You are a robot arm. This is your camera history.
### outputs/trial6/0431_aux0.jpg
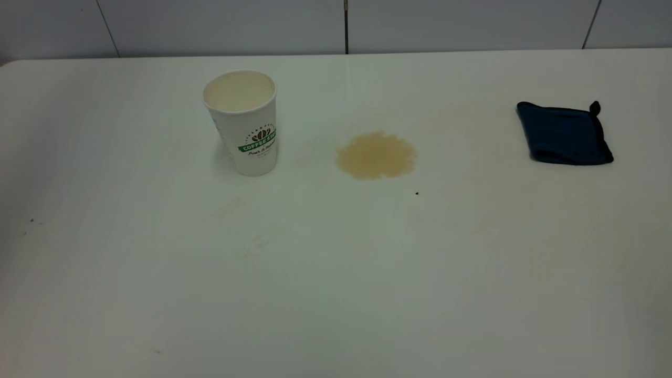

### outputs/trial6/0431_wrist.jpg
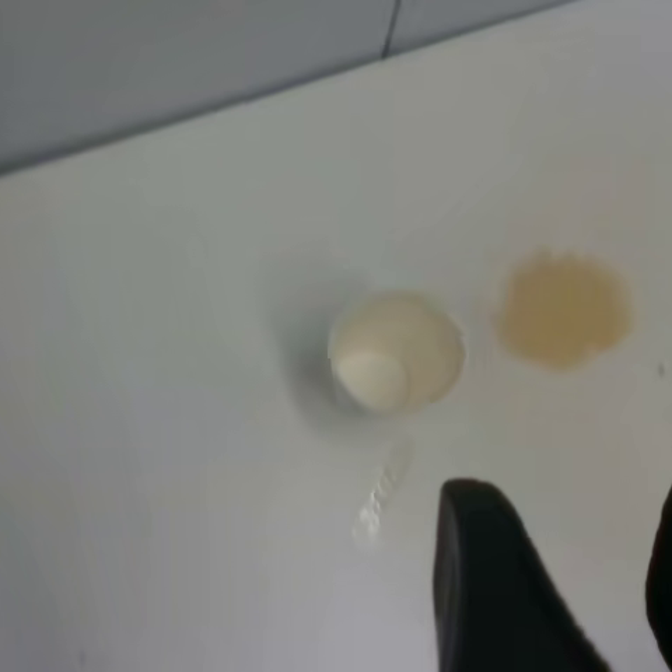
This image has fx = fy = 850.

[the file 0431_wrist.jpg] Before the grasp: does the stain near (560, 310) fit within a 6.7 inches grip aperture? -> Yes
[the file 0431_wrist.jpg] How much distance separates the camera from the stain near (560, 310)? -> About 26.9 inches
